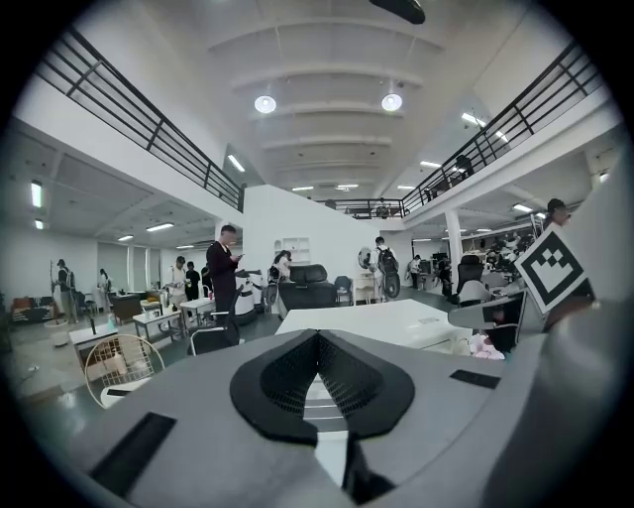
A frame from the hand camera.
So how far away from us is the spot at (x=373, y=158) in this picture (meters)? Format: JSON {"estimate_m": 6.59}
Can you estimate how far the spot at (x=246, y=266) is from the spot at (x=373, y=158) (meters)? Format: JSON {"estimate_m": 7.63}
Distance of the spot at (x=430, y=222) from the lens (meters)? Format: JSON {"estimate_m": 5.02}
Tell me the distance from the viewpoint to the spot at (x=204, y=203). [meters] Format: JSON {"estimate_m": 2.71}
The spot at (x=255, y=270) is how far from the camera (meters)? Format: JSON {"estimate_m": 4.07}
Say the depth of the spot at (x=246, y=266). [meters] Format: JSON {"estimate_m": 4.10}
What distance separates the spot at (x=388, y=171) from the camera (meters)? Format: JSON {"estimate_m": 6.65}
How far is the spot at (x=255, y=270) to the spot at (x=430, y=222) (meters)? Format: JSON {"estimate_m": 6.53}
